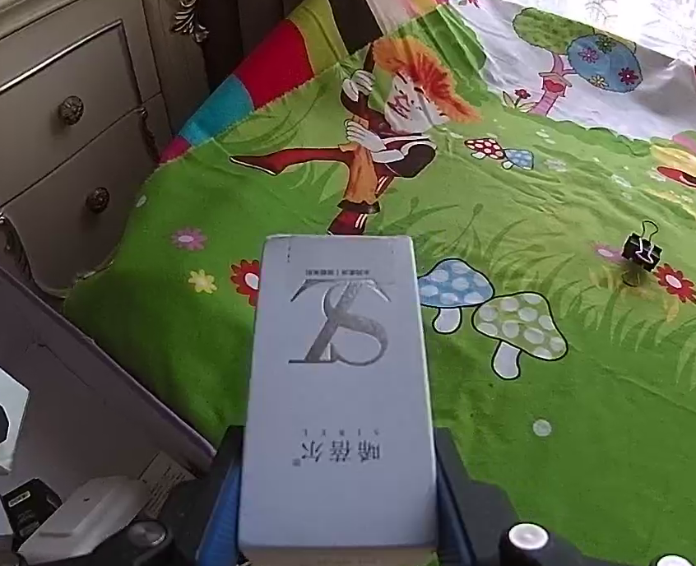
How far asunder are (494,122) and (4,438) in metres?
0.464

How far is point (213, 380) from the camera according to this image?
250 mm

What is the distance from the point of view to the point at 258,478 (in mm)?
98

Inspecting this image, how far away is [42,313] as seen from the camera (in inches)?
11.92

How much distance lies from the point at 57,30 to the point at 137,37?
0.111 meters

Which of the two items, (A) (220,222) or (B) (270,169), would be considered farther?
(B) (270,169)

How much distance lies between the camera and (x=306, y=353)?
11.6 cm

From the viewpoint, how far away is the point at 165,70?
1.719 ft

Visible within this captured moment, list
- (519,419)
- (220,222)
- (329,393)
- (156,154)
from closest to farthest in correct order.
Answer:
(329,393), (519,419), (220,222), (156,154)

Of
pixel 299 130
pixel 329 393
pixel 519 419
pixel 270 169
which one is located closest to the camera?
pixel 329 393

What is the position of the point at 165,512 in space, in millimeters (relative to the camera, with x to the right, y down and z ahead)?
(-34, 43, 84)

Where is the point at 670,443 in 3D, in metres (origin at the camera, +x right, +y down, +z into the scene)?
(0.176, 0.085, 0.225)

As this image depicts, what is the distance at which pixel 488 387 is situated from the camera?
25.3 cm

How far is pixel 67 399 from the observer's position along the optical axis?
0.369m

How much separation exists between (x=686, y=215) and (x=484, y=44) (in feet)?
1.018

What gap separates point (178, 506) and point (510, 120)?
1.569ft

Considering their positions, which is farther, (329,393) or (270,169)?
(270,169)

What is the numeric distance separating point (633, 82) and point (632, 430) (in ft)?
1.576

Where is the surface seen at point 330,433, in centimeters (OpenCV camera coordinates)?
(-0.4, 3.2, 10.4)

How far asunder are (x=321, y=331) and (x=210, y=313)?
0.162 meters

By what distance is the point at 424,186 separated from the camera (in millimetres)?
384

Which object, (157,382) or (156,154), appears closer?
(157,382)

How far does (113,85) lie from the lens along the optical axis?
18.47 inches
